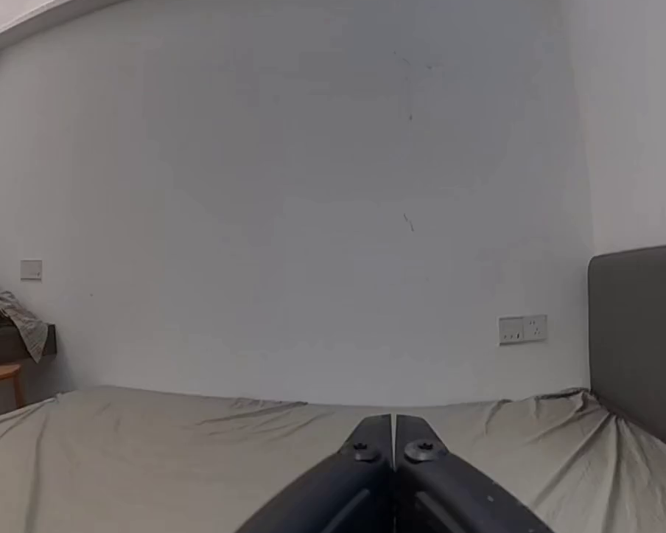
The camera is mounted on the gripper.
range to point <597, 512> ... 22.8 in
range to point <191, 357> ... 62.5 in
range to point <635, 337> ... 37.0 in
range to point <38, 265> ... 68.9 in
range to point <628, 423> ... 36.8 in
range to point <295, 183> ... 60.3 in
